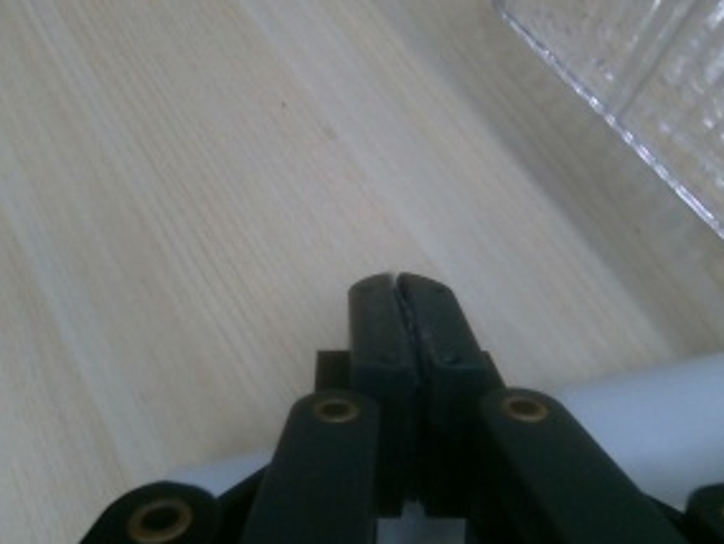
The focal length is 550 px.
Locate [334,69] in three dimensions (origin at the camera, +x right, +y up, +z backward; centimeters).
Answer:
(-0.8, 5.5, -15.0)

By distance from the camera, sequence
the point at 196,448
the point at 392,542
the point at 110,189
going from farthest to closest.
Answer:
the point at 110,189
the point at 196,448
the point at 392,542

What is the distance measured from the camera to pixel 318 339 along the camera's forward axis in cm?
12.4

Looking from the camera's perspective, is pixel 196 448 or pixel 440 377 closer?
pixel 440 377

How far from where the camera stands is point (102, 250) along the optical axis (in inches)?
5.15

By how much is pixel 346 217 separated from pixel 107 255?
0.058 meters

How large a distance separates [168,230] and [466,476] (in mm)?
92

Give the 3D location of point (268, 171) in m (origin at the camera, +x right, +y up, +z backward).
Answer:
(-0.024, 0.025, -0.139)

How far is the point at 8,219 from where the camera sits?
0.133m

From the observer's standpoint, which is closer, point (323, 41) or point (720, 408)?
point (720, 408)

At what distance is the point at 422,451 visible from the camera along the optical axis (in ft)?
0.258

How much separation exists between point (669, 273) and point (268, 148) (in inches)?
4.01

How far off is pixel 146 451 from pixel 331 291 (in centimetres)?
5.3

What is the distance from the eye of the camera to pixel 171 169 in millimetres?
139

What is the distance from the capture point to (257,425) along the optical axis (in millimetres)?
117

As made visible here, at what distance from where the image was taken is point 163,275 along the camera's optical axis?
0.129 m

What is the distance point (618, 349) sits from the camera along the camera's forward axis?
125mm
